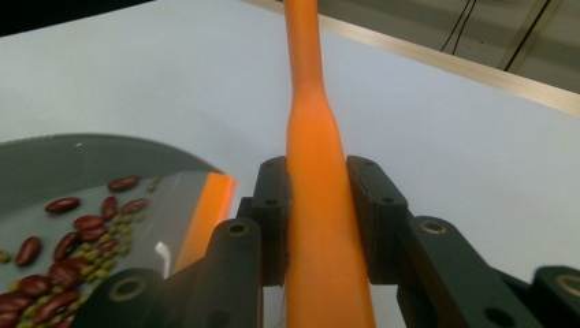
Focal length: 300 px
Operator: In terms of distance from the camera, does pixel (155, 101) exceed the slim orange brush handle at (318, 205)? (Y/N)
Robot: Y.
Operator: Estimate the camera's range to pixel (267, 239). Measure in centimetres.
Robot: About 7.7cm.
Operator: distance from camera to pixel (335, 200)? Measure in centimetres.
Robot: About 9.1cm.
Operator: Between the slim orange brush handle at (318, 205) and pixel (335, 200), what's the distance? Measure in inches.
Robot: About 0.2in.
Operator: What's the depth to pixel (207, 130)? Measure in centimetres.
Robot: About 22.2cm.
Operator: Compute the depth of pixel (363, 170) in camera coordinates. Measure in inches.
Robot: About 3.8in.
